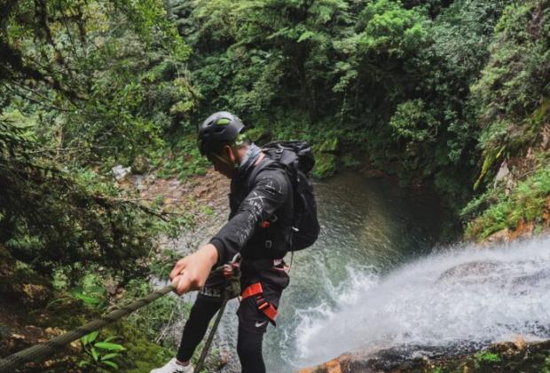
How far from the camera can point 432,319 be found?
5.70 m

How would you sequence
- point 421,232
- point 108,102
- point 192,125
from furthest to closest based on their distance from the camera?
point 192,125 > point 421,232 > point 108,102

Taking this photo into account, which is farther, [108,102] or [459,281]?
[459,281]

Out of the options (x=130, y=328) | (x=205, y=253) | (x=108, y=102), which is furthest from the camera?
(x=108, y=102)

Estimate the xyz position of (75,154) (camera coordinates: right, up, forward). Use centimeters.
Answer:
(-258, 42, 533)

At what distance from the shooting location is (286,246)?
10.2 ft

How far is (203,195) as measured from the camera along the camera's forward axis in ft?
48.0

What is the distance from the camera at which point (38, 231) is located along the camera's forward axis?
15.0 ft

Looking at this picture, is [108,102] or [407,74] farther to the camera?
[407,74]

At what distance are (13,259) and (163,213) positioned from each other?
2.04m

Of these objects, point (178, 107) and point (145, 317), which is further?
point (178, 107)

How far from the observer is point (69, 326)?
3.22 metres

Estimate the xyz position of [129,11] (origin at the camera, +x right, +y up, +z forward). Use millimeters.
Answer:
(-1672, 2020, 4746)

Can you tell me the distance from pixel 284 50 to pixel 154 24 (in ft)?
36.0

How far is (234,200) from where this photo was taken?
302cm

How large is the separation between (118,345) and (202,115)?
55.3ft

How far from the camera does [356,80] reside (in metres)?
14.9

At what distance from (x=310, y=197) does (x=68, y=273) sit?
3.58 m

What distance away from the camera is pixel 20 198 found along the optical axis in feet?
13.7

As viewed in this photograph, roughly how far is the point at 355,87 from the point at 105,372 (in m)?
13.7

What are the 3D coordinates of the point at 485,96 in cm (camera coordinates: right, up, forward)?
(517, 221, 1010)

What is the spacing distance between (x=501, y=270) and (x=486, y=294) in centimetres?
69

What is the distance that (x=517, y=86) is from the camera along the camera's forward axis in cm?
909
